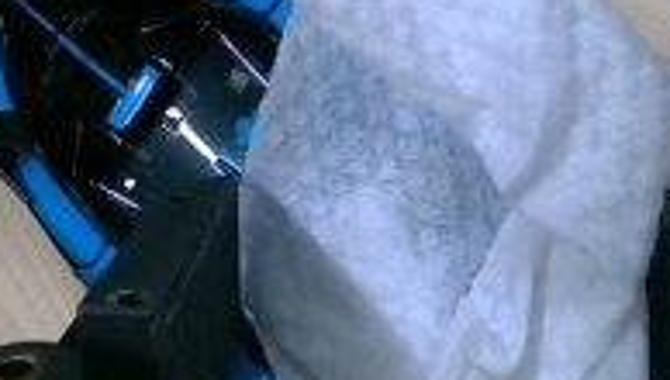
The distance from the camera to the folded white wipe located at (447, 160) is 9 centimetres.
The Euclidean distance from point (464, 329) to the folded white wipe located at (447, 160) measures 2 centimetres.
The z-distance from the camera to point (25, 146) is 14 centimetres.
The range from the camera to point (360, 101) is 9 centimetres.
